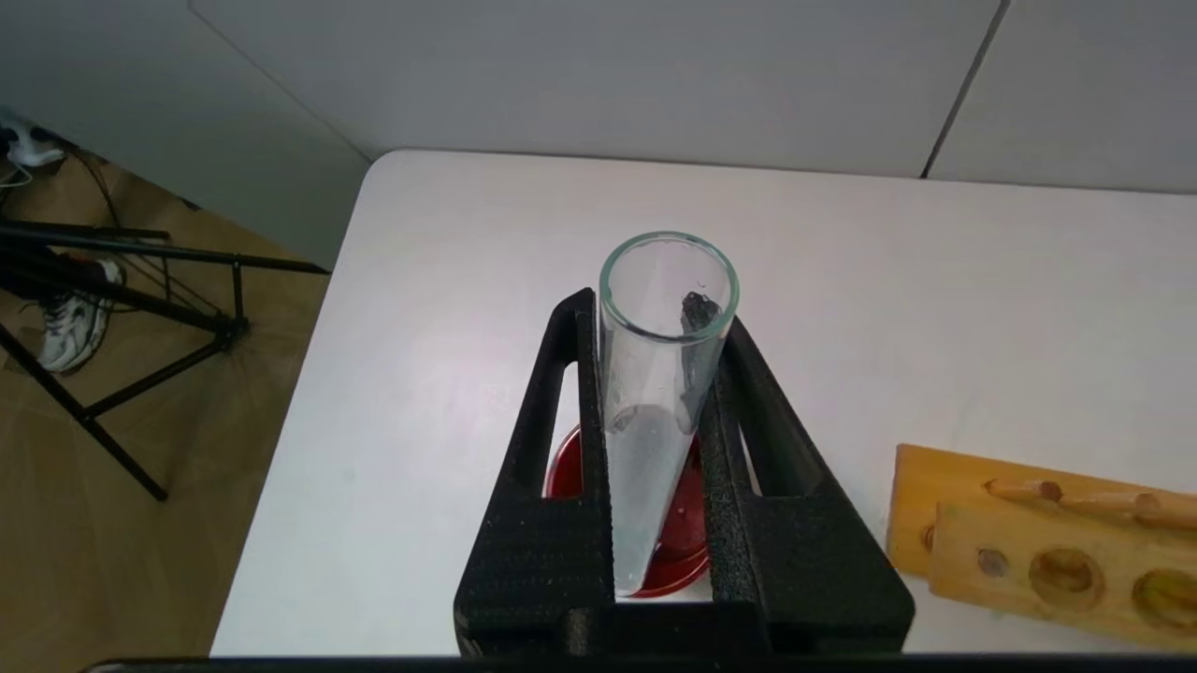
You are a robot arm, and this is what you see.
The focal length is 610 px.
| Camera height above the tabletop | 36 centimeters. |
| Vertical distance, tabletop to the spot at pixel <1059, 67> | 10 centimeters. |
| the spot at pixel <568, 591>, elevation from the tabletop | 28 centimeters. |
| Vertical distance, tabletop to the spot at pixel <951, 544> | 9 centimeters. |
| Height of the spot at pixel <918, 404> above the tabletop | 0 centimeters. |
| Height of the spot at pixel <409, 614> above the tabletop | 0 centimeters. |
